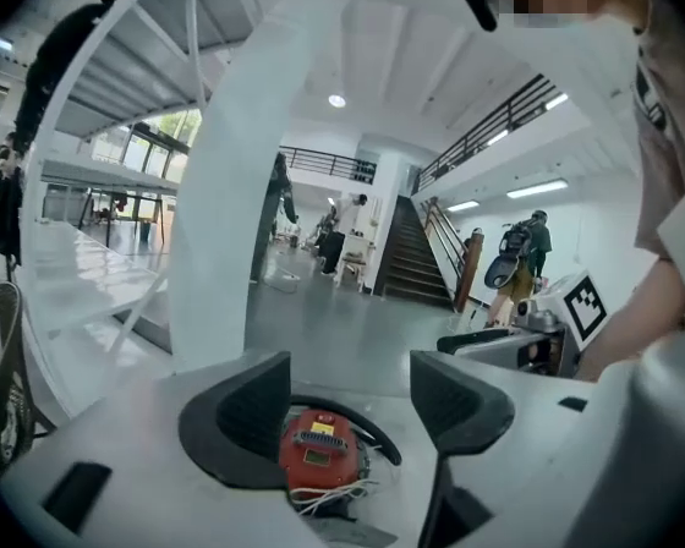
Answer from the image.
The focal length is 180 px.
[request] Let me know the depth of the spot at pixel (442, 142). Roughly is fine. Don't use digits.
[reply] five hundred nineteen centimetres
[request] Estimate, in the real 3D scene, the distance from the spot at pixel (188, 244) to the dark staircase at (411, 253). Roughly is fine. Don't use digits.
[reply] three hundred fifty-four centimetres
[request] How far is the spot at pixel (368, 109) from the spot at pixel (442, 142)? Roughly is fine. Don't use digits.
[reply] two hundred eighty-five centimetres
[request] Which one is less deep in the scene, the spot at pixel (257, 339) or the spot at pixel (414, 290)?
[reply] the spot at pixel (257, 339)
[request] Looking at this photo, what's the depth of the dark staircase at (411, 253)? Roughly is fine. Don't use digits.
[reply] three hundred forty-nine centimetres
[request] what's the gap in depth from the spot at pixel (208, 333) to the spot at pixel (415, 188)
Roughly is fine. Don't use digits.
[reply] five hundred thirty-three centimetres
